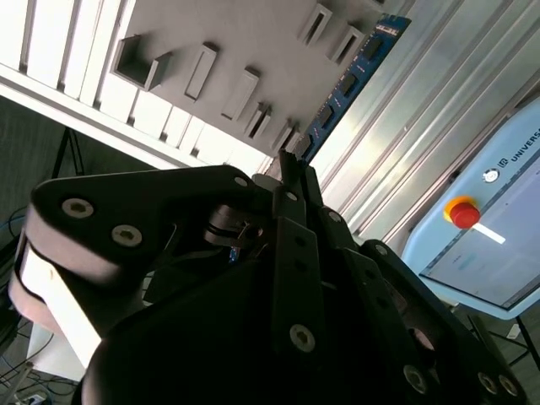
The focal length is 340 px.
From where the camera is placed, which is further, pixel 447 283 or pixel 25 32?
pixel 447 283

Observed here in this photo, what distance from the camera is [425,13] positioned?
1.030 ft

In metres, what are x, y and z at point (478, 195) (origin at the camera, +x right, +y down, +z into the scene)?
(0.237, -0.005, 0.375)

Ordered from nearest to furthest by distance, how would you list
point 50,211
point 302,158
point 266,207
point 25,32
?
point 50,211
point 266,207
point 302,158
point 25,32

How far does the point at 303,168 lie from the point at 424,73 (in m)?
0.262

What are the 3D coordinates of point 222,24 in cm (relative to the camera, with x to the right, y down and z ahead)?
(-4.5, -16.8, 31.9)

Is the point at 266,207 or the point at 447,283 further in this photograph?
the point at 447,283

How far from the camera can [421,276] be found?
0.442 m

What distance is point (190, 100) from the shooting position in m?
0.354

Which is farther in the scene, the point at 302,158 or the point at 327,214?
the point at 302,158

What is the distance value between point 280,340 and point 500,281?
0.506 metres

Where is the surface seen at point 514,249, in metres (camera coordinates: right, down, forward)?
(0.315, 0.064, 0.425)

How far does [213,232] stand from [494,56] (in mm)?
363

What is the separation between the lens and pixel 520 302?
1.553ft

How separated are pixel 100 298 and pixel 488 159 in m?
0.394

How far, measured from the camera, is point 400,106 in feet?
1.185

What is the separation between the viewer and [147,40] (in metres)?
0.330

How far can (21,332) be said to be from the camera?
1774mm

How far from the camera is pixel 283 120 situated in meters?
0.367

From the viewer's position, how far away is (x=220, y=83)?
13.69 inches

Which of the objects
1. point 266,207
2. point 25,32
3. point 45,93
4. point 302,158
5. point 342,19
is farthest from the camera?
point 45,93

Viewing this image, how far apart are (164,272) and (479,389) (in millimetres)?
85

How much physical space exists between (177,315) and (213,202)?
1.86 inches
